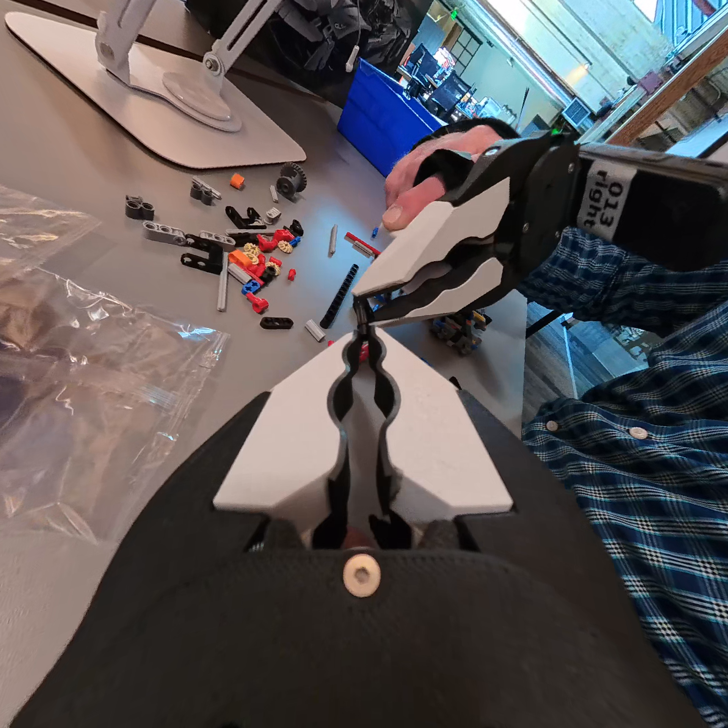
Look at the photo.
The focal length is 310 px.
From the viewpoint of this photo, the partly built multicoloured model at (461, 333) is 32.7 centimetres away.
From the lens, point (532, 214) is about 18.1 centimetres away.
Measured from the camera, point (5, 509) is 9.9 centimetres away.
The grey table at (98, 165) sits 20.3 centimetres from the camera.
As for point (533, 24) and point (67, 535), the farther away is point (533, 24).
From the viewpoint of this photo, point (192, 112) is 28.9 centimetres away.
